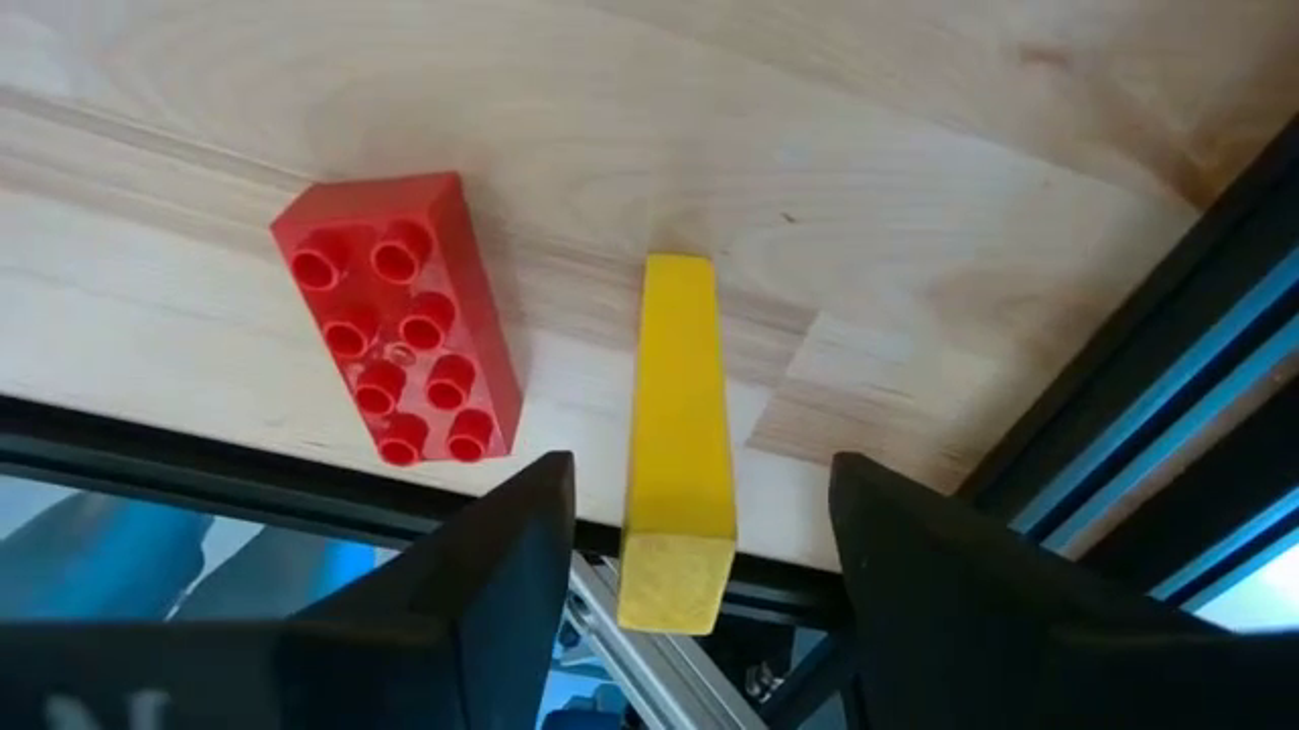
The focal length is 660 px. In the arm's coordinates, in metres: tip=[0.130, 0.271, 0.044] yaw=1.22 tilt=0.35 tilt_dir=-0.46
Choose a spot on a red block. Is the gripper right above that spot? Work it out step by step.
Red block: at (376, 242)
Going straight down, the gripper lands at: (708, 474)
Offset right in the image ≈ -0.061 m
Offset up in the image ≈ 0.024 m
Image right, in the arm's axes = (cos(yaw), sin(yaw)) = (cos(1.22), sin(1.22)) = (0.344, 0.939)
Image up, in the arm's axes = (-sin(yaw), cos(yaw)) = (-0.939, 0.344)
Move = offset right × image right + offset up × image up = -0.061 × (0.344, 0.939) + 0.024 × (-0.939, 0.344) = (-0.044, -0.049) m
Goal = tip + move = (0.130, 0.271) + (-0.044, -0.049) = (0.086, 0.222) m
Length of the move = √((-0.044)² + (-0.049)²) = 0.066 m
Lined up (within 0.02 m)? 0.066 ≥ 0.02, so no
